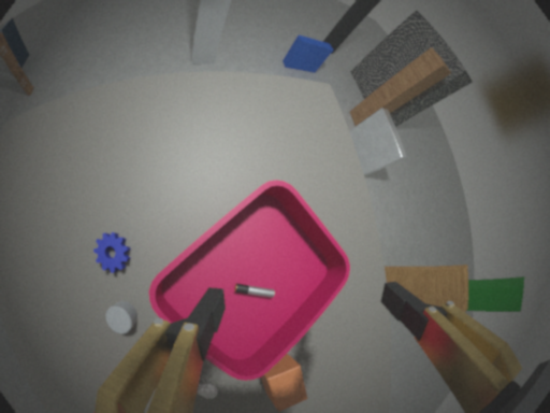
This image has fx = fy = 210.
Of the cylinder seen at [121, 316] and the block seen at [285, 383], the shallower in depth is the cylinder.
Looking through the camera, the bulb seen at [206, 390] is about 15.6cm away.
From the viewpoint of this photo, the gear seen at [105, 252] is 15.9cm away.
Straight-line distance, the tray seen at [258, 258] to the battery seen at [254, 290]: 3.7cm.
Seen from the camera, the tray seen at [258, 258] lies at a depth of 22.7cm.
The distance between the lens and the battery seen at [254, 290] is 20.8cm.
